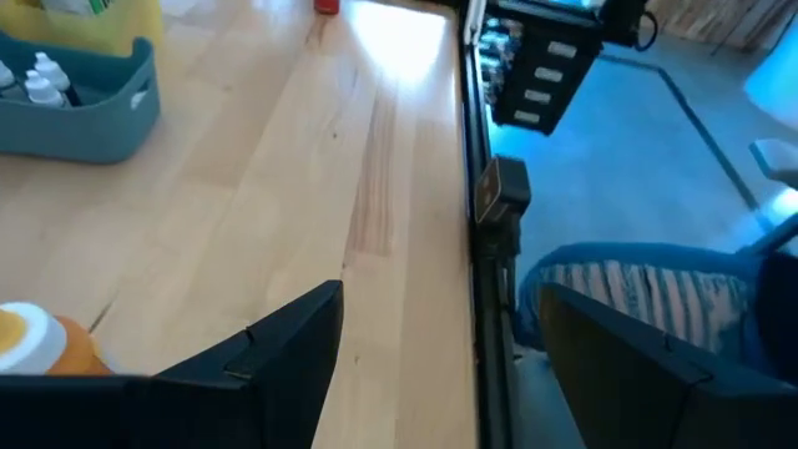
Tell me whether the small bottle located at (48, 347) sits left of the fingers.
yes
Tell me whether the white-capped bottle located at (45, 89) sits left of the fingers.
yes
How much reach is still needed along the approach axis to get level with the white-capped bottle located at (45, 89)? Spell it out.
twenty-one centimetres
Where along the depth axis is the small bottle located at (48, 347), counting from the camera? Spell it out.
fourteen centimetres
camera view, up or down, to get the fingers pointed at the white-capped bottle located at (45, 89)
up
